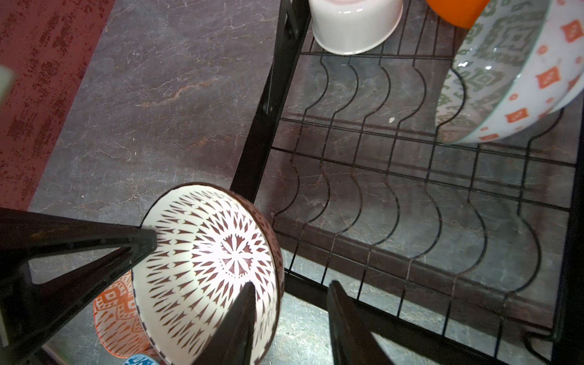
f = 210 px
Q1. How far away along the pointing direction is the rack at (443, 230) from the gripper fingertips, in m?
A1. 0.100 m

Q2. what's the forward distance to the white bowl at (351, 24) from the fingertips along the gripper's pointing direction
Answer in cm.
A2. 20.1 cm

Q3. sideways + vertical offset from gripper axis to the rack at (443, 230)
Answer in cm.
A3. right by 15.8 cm; down by 5.1 cm

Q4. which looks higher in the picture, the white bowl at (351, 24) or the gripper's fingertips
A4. the white bowl at (351, 24)

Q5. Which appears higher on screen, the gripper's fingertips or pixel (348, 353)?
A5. the gripper's fingertips

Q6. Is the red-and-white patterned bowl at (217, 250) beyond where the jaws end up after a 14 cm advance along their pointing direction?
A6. no

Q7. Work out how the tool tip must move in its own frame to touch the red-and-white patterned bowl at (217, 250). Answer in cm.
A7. left by 5.5 cm; down by 3.6 cm; forward by 6.2 cm

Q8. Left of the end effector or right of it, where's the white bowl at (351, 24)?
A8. right

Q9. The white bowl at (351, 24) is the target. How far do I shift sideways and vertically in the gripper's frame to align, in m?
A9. right by 0.070 m; up by 0.125 m

